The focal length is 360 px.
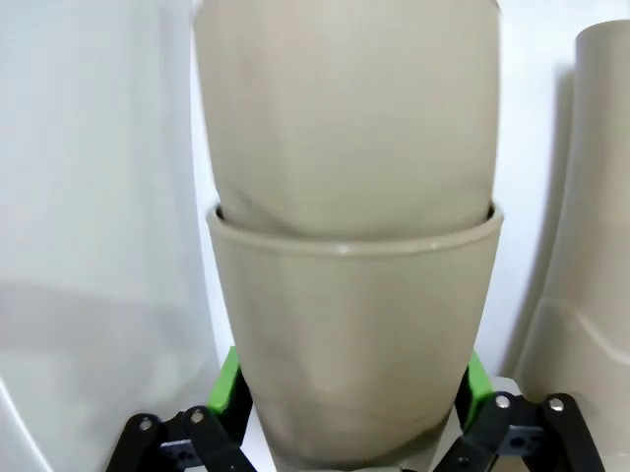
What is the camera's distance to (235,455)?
78mm

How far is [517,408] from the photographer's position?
0.086 m

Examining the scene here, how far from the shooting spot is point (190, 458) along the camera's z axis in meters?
0.090

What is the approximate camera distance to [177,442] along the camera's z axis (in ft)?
0.282
